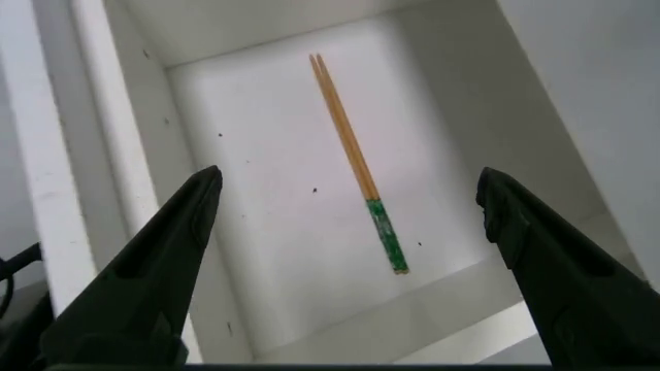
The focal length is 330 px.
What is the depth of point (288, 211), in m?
0.320
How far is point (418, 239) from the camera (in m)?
0.324
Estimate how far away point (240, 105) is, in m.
0.338
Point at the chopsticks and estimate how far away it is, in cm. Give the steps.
Position in the image: (359, 164)
Endpoints: (314, 54), (402, 273)
Size in pixels = √((402 - 314)² + (273 - 54)²) = 236 px
Actual size ≈ 24.4 cm
Distance = focal length · actual size / size in pixels = 330 · 24.4 / 236 = 34.1 cm
